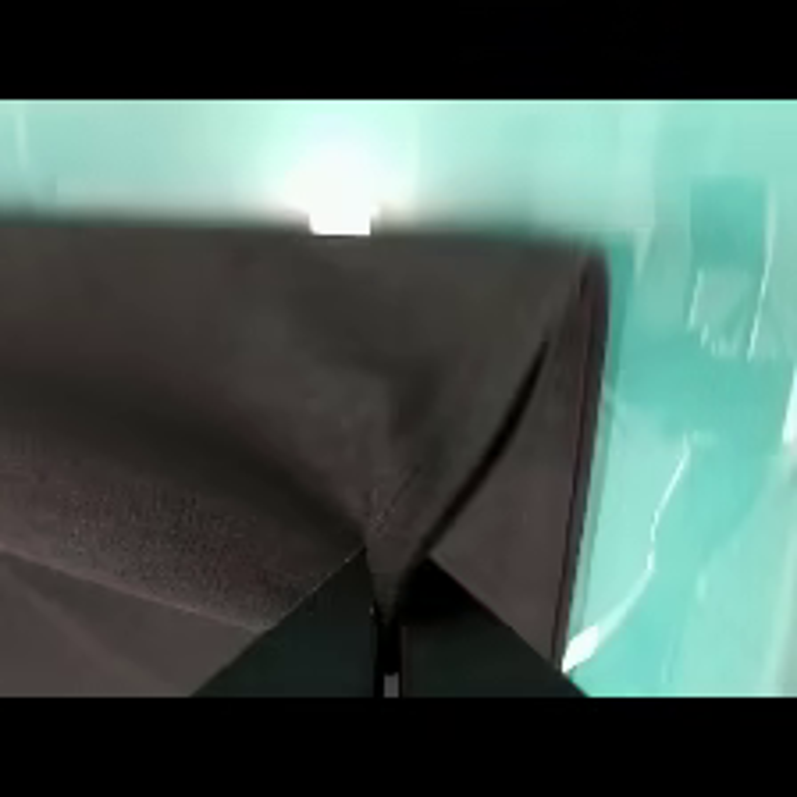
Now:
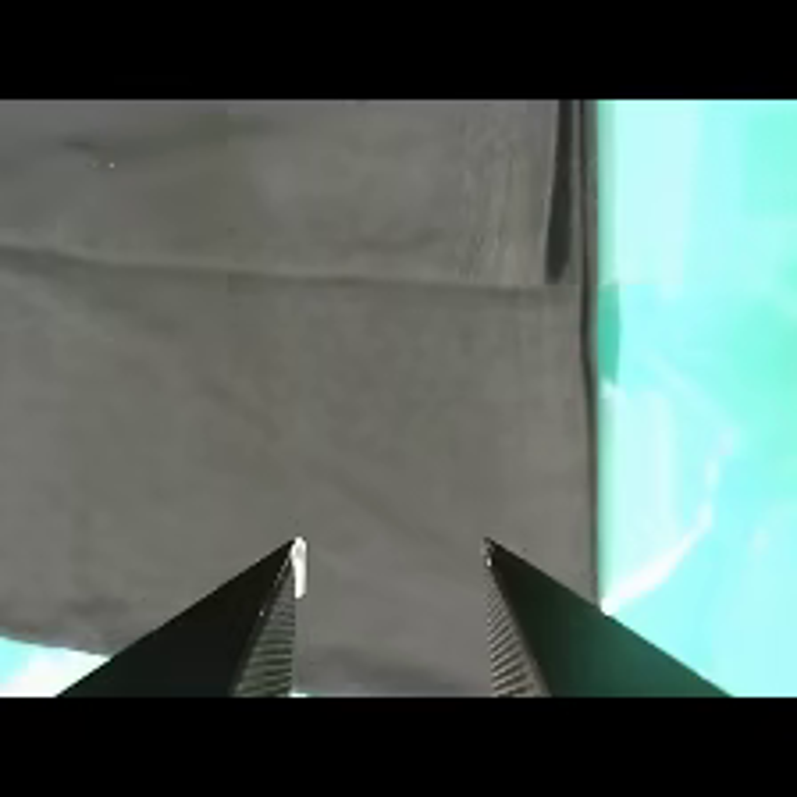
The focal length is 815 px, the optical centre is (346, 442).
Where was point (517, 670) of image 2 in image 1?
on the gripper
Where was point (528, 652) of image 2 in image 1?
on the gripper
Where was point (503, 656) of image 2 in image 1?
on the gripper
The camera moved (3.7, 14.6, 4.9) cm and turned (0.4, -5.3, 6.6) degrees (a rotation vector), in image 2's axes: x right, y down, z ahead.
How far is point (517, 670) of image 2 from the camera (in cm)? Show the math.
Match in image 1: it moves with the camera, so can't triangulate
Estimated depth ≈ 14.1 cm
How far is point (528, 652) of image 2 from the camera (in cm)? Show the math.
Match in image 1: it moves with the camera, so can't triangulate
Estimated depth ≈ 13.2 cm
